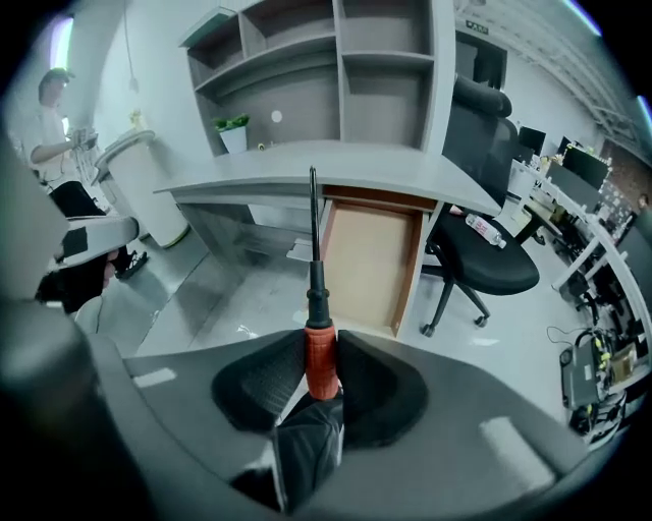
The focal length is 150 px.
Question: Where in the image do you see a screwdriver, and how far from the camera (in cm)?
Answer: (320, 351), 9.7 cm

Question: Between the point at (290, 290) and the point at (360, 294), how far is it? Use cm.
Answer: Roughly 67.4 cm in a straight line.

